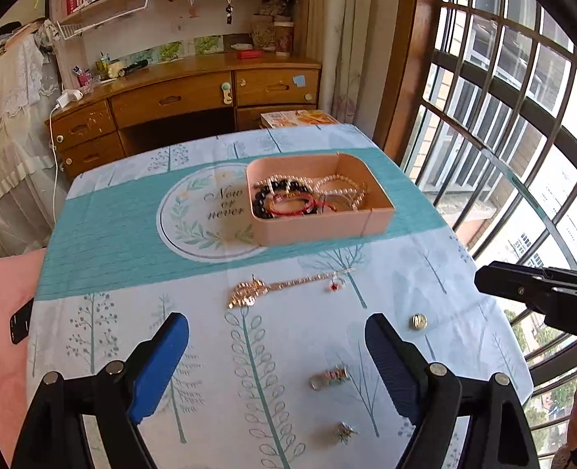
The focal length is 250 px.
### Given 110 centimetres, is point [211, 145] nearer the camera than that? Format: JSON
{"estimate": true}

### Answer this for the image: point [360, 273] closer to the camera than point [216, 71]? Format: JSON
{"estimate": true}

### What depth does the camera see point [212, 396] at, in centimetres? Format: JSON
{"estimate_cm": 19.1}

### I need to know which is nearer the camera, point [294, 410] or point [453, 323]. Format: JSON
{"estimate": "point [294, 410]"}

